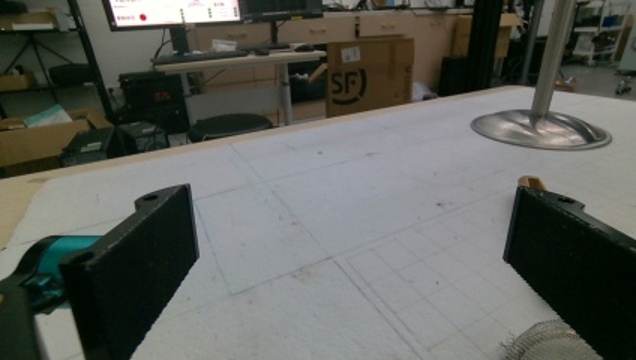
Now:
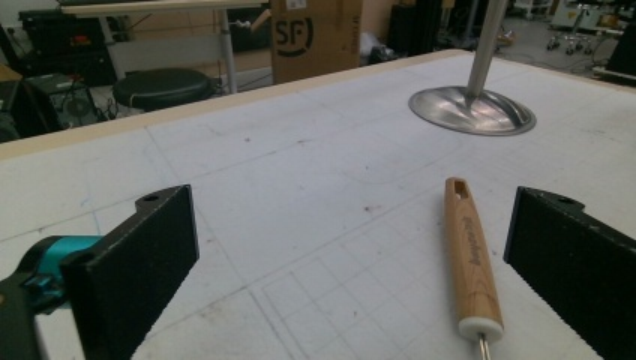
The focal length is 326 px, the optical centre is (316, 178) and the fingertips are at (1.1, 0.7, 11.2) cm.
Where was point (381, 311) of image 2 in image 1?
[463, 282]
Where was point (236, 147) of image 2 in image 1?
[310, 158]
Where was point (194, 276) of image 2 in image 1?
[282, 249]
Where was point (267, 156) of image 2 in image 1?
[339, 164]
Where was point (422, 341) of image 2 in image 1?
[508, 308]
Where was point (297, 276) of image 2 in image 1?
[378, 252]
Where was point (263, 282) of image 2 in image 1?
[346, 255]
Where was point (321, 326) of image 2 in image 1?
[405, 290]
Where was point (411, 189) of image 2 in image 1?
[482, 191]
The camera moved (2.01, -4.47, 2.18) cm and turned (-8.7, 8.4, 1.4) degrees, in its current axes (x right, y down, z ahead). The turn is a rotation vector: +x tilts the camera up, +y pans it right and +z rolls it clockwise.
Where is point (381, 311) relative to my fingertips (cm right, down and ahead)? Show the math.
In image 1: (463, 282)
Lens distortion: small
With the camera's turn undone = (463, 282) rotated by (8.7, -8.4, -1.4) degrees = (406, 223)
Shift in y = 223 - 311 = -88 px
Pixels from centre = 223 - 178 = 45 px
Depth = (focal length · move down - pixels from centre · move ahead) / shift = (326 · (-4.47) - 45 · 2.18) / (-88) = (-1457.22 - 98.1) / (-88) = -1555.32 / (-88) = 17.7 cm
Right of the camera = (x - centre x) · depth / focal length = (381 - 316) · 17.7 / 326 = 3.5 cm
Down from the camera = (y - centre y) · depth / focal length = (311 - 178) · 17.7 / 326 = 7.2 cm
From the fingertips = (right, down, depth) - fingertips = (3.5, 7.2, 17.7) - (1.1, 0.7, 11.2) = (2.4, 6.5, 6.5) cm
Would closing now pinch that exact spot? no
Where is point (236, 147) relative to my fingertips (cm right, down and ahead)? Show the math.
In image 1: (310, 158)
Lens distortion: small
With the camera's turn undone = (310, 158) rotated by (8.7, -8.4, -1.4) degrees = (260, 107)
Shift in y = 107 - 147 = -40 px
Pixels from centre = 107 - 178 = -71 px
Depth = (focal length · move down - pixels from centre · move ahead) / shift = (326 · (-4.47) - (-71) · 2.18) / (-40) = (-1457.22 - (-154.78)) / (-40) = -1302.44 / (-40) = 32.6 cm
Right of the camera = (x - centre x) · depth / focal length = (236 - 316) · 32.6 / 326 = -8.0 cm
Down from the camera = (y - centre y) · depth / focal length = (147 - 178) · 32.6 / 326 = -3.1 cm
From the fingertips = (right, down, depth) - fingertips = (-8.0, -3.1, 32.6) - (1.1, 0.7, 11.2) = (-9.1, -3.8, 21.4) cm
Would closing now pinch that exact spot? no
